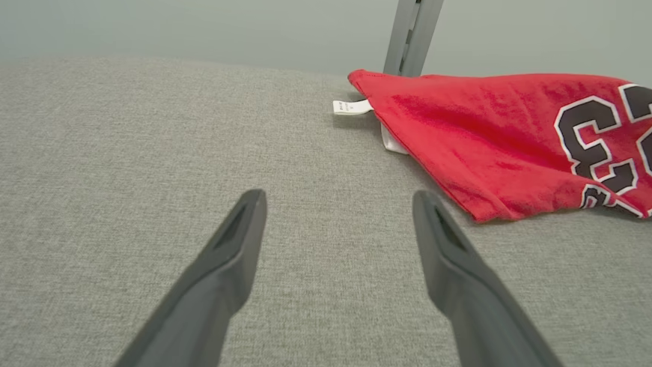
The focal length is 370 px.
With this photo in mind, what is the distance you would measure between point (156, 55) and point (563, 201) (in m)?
0.671

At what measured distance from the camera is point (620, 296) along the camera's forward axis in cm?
20.4

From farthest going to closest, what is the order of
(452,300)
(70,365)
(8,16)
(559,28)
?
(559,28)
(8,16)
(70,365)
(452,300)

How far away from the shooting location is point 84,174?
0.740ft

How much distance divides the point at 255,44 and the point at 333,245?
1.814 ft

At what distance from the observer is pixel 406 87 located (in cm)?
29.2

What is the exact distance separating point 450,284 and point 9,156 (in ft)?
0.928

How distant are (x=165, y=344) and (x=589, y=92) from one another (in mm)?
306

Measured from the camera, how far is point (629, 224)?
9.93 inches

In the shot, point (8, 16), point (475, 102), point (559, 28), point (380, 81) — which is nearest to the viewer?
point (475, 102)

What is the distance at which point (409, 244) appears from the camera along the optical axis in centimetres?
21.3

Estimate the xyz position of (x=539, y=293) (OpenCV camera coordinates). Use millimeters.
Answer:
(118, 61, 199)

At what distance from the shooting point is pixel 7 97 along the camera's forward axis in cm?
29.2

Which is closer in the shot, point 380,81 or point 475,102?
point 475,102

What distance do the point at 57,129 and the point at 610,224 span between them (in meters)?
0.398

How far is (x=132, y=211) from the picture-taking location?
0.207 m

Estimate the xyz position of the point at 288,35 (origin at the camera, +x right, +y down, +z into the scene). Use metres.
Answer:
(-0.066, -0.267, 0.654)

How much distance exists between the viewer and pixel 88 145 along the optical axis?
0.248 meters

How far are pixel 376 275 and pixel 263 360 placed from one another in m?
0.071

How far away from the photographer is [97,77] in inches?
13.13

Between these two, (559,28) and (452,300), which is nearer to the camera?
(452,300)

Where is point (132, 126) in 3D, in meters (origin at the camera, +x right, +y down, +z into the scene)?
(-0.144, -0.043, 0.271)

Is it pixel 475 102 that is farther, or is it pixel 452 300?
pixel 475 102
